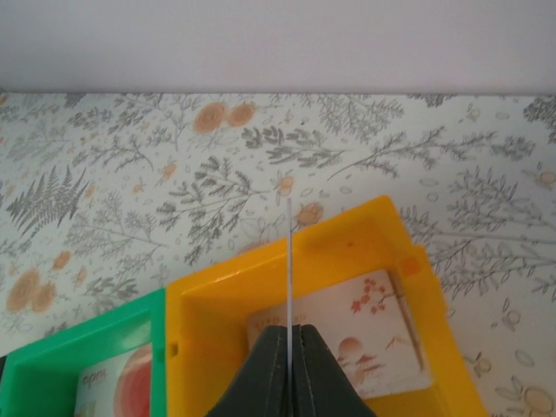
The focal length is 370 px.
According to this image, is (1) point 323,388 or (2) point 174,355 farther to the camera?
(2) point 174,355

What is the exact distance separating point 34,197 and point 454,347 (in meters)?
0.511

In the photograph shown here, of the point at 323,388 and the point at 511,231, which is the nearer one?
the point at 323,388

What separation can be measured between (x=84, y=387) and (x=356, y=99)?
281 millimetres

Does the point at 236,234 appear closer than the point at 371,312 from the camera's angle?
No

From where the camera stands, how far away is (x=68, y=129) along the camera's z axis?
1.708ft

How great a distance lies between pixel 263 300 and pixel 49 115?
0.535 metres

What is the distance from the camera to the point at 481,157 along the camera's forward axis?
0.228 m

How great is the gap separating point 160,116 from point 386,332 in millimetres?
348

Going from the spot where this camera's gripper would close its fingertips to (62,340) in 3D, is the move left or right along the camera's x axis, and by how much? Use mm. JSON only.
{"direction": "left", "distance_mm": 126}

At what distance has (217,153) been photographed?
0.348 meters

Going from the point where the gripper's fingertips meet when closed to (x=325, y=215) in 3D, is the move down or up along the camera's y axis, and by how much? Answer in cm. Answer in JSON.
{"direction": "up", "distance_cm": 3.0}

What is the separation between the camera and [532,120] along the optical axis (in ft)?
0.736

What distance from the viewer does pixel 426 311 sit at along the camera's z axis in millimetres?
133

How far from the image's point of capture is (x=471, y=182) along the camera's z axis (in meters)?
0.225

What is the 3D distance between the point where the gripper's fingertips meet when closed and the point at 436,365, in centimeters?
6.0

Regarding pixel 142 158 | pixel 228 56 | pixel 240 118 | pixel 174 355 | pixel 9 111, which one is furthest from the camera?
pixel 9 111

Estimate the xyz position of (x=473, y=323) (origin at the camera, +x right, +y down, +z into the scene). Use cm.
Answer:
(10.1, 6.0, 19.0)

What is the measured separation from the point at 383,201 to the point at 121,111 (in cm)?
41.5

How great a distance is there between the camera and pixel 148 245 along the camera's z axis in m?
0.334

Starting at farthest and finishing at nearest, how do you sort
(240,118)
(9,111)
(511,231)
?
1. (9,111)
2. (240,118)
3. (511,231)

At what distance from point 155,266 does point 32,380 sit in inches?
4.63

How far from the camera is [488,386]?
174 millimetres

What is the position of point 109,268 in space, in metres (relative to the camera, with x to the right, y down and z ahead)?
(-0.155, 0.055, 0.344)

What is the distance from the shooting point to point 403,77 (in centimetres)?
26.8

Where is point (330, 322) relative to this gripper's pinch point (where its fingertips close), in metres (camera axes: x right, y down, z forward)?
(0.023, 0.025, 0.099)

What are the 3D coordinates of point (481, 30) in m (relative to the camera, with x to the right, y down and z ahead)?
(0.116, -0.101, 0.209)
